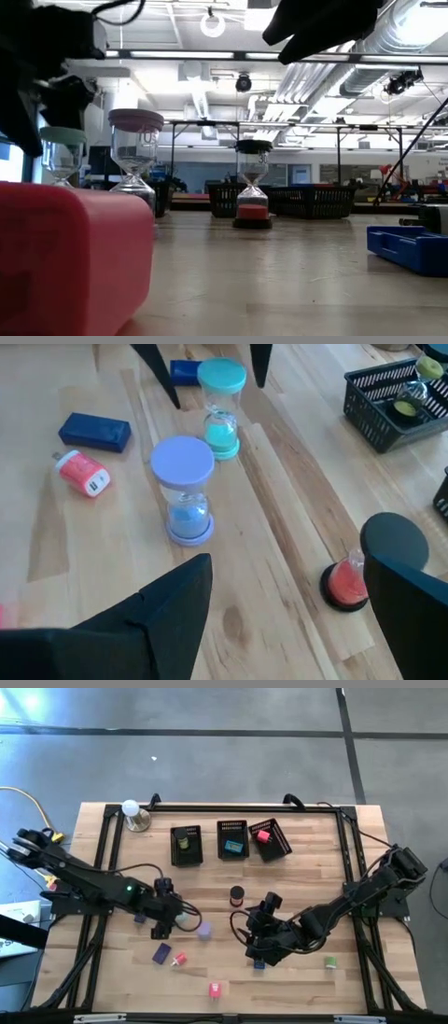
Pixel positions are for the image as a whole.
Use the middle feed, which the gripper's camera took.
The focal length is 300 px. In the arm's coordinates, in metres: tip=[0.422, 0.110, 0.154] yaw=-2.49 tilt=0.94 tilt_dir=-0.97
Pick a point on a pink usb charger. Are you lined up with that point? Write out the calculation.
Pink usb charger: pixel (83, 473)
Where the gripper would land if lowered vertically: (264, 643)
Offset right in the image ≈ -0.172 m
Offset up in the image ≈ 0.137 m
Image right, in the arm's axes = (cos(yaw), sin(yaw)) = (cos(-2.49), sin(-2.49)) = (-0.795, -0.606)
Image up, in the arm's axes = (-sin(yaw), cos(yaw)) = (0.606, -0.795)
Move = offset right × image right + offset up × image up = -0.172 × (-0.795, -0.606) + 0.137 × (0.606, -0.795) = (0.220, -0.005) m
New position = tip + move = (0.422, 0.110) + (0.220, -0.005) = (0.642, 0.105) m
Distance to move = √(0.220² + (-0.005)²) = 0.220 m
Lined up (within 0.02 m)? 0.220 ≥ 0.02, so no
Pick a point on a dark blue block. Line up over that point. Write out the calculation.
Dark blue block: pixel (95, 432)
Where the gripper would land if lowered vertically: (264, 643)
Offset right in the image ≈ -0.184 m
Offset up in the image ≈ 0.201 m
Image right, in the arm's axes = (cos(yaw), sin(yaw)) = (cos(-2.49), sin(-2.49)) = (-0.795, -0.606)
Image up, in the arm's axes = (-sin(yaw), cos(yaw)) = (0.606, -0.795)
Move = offset right × image right + offset up × image up = -0.184 × (-0.795, -0.606) + 0.201 × (0.606, -0.795) = (0.268, -0.048) m
New position = tip + move = (0.422, 0.110) + (0.268, -0.048) = (0.690, 0.062) m
Distance to move = √(0.268² + (-0.048)²) = 0.272 m
Lined up already (within 0.02 m)? 0.272 ≥ 0.02, so no
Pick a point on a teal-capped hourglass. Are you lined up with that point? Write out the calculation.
Teal-capped hourglass: pixel (219, 408)
Where the gripper would land if lowered vertically: (264, 643)
Offset right in the image ≈ -0.050 m
Offset up in the image ≈ 0.205 m
Image right, in the arm's axes = (cos(yaw), sin(yaw)) = (cos(-2.49), sin(-2.49)) = (-0.795, -0.606)
Image up, in the arm's axes = (-sin(yaw), cos(yaw)) = (0.606, -0.795)
Move = offset right × image right + offset up × image up = -0.050 × (-0.795, -0.606) + 0.205 × (0.606, -0.795) = (0.164, -0.133) m
New position = tip + move = (0.422, 0.110) + (0.164, -0.133) = (0.586, -0.023) m
Distance to move = √(0.164² + (-0.133)²) = 0.211 m
Lined up (within 0.02 m)? 0.211 ≥ 0.02, so no
